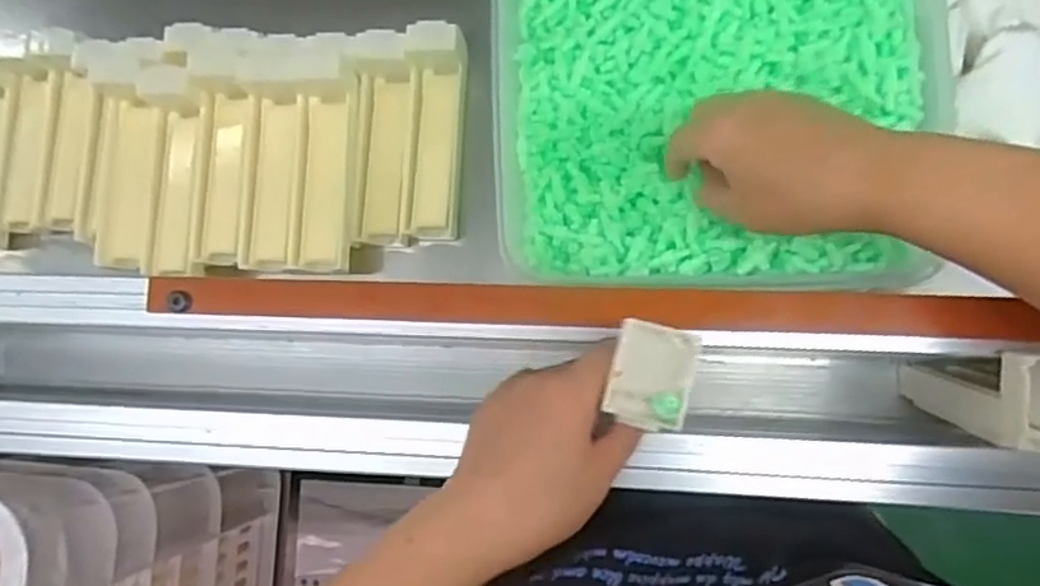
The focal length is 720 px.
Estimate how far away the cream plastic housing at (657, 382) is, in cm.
32.2
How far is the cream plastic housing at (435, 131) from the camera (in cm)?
50.0
